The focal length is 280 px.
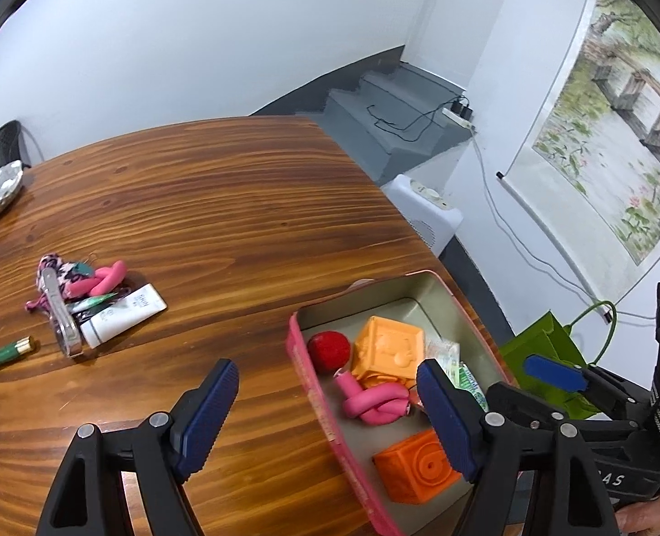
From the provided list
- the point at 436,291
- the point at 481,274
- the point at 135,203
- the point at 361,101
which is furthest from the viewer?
the point at 361,101

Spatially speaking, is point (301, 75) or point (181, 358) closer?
point (181, 358)

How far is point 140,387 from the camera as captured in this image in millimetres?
205

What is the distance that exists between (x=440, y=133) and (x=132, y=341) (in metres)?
1.375

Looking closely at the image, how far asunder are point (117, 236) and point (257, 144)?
34.8 cm

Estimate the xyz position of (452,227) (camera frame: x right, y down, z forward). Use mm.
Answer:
(339, -115, 724)

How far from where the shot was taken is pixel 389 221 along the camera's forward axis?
45.5cm

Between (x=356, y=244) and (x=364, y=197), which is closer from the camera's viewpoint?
(x=356, y=244)

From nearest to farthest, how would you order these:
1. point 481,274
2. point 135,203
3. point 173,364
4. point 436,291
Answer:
1. point 173,364
2. point 436,291
3. point 135,203
4. point 481,274

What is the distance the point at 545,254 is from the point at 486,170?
487 mm

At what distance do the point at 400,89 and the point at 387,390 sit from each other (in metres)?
1.854

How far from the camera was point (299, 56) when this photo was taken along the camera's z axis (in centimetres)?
142.6

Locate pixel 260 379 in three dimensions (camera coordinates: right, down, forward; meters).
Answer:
(-0.066, 0.105, 0.245)

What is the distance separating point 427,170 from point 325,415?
1.372m

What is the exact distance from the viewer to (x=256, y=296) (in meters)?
0.305

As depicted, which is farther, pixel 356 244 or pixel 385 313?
pixel 356 244

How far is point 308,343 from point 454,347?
0.148m

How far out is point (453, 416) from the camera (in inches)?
2.97

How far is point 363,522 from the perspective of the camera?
169 mm

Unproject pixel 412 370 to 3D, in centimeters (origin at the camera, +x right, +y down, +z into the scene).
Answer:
(7.3, 8.9, 22.5)

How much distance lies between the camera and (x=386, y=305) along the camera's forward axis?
33.1cm

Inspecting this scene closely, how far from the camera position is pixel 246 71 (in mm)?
1400

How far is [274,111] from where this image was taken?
168.8 cm
